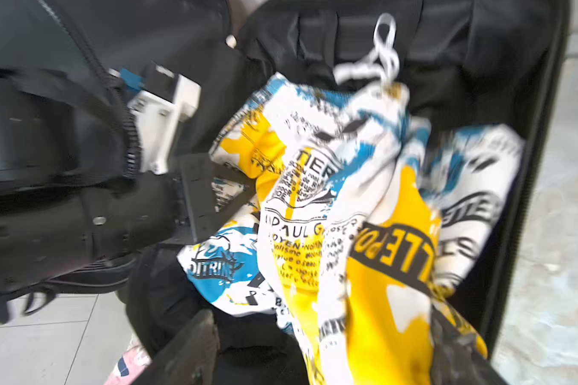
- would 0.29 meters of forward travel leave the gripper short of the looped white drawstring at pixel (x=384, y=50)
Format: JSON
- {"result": false}
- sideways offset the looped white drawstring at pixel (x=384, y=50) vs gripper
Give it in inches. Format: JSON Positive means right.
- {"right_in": 2.8}
